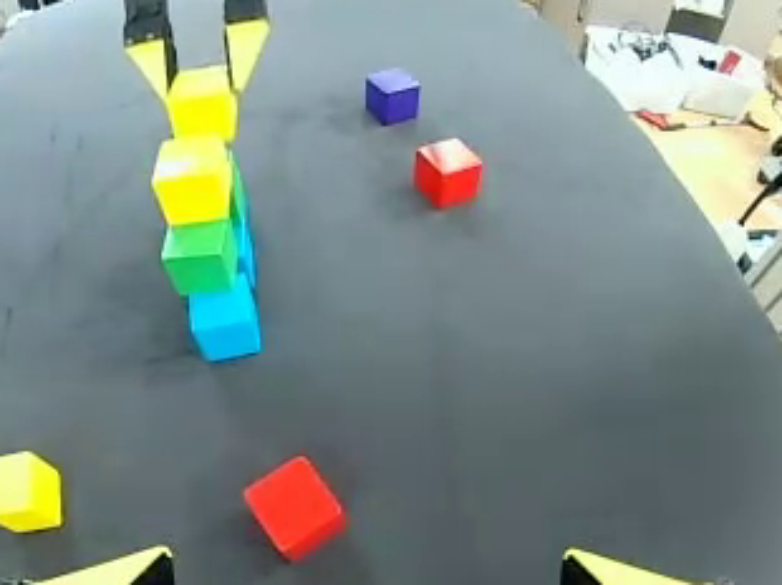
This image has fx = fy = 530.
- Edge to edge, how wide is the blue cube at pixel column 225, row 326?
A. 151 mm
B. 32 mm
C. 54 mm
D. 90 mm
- B.
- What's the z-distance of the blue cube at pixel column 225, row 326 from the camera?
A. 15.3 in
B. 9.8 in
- B.
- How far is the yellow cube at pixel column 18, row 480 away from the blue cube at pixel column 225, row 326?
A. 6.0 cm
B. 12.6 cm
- B.
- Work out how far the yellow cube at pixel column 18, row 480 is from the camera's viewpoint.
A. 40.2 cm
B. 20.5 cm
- B.
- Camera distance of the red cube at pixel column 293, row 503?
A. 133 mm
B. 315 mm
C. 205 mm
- C.
